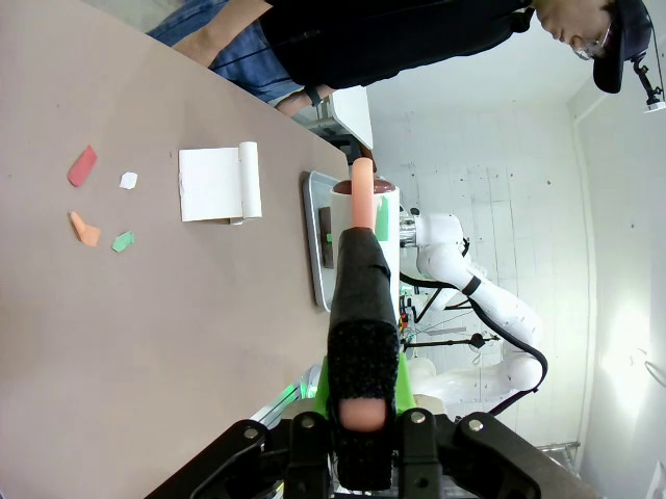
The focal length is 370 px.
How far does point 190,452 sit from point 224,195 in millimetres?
363

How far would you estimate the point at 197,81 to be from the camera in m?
0.517

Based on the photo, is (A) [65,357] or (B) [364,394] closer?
(B) [364,394]

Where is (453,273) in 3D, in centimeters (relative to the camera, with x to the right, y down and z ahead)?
(26.2, 0.9, 84.8)

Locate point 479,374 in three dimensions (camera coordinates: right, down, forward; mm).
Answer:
(400, 302, 1009)

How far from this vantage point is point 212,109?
56.1 cm

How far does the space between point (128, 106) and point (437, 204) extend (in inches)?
143.25

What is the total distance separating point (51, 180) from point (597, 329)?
4055 millimetres

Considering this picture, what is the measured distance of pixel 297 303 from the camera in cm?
82.4

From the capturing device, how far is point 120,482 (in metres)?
0.326

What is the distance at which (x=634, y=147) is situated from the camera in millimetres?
2155

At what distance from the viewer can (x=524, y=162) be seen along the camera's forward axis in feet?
11.069

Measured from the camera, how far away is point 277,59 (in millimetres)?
694

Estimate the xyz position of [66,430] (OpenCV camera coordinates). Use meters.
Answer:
(-0.271, 0.159, 0.278)

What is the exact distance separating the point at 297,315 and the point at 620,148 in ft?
9.942

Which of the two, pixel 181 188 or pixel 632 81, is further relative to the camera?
pixel 632 81

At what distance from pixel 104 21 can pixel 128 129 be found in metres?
0.152

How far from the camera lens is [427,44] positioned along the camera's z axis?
643mm

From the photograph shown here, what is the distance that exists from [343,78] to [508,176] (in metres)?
3.236

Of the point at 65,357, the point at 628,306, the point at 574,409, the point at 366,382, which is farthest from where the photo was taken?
the point at 574,409

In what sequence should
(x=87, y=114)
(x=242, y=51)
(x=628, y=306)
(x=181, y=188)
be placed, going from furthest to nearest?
(x=628, y=306) > (x=242, y=51) > (x=181, y=188) > (x=87, y=114)

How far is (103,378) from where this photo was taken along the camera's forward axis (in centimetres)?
33.8
